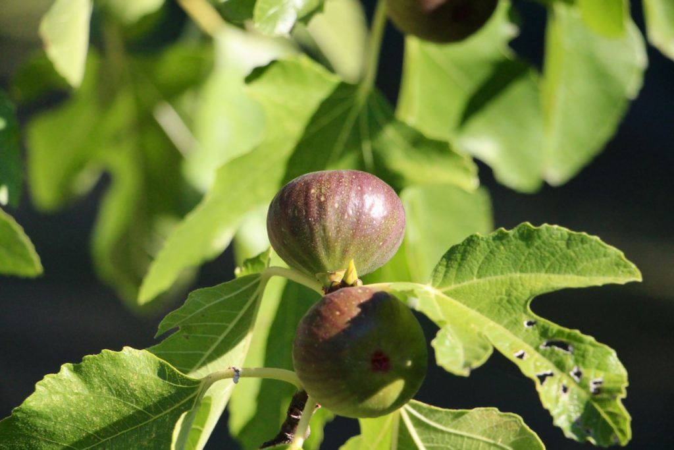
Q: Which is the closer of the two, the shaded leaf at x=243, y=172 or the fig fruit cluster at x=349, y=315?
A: The fig fruit cluster.
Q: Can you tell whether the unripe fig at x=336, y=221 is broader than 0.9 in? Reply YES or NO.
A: YES.
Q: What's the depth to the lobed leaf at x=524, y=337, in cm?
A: ~48.9 cm.
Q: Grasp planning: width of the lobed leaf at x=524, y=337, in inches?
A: ~3.6 in.
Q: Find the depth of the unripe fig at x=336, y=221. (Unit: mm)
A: ~464 mm.
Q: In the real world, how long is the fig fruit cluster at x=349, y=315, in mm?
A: ~81 mm.
